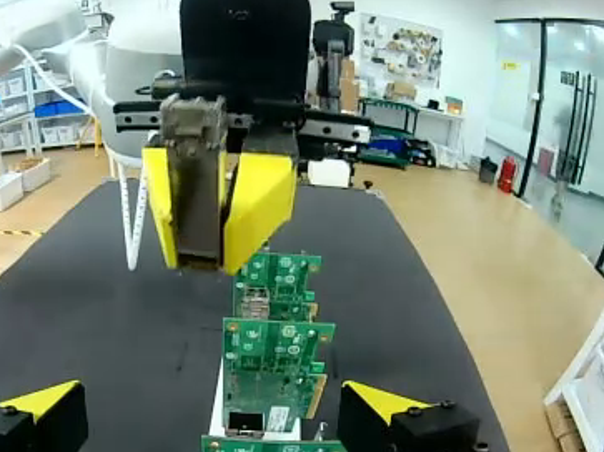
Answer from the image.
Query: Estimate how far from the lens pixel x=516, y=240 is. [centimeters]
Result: Approx. 267.1 centimeters.
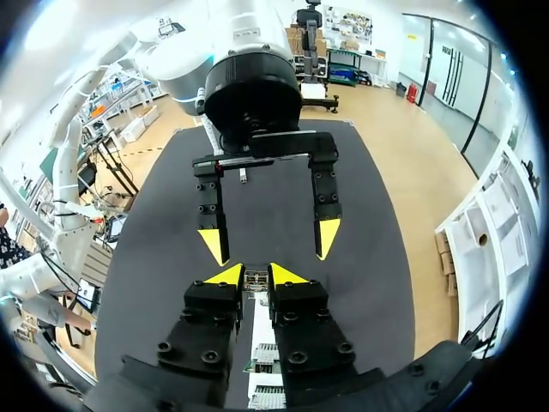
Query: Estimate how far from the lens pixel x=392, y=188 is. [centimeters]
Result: Approx. 127.6 centimeters.
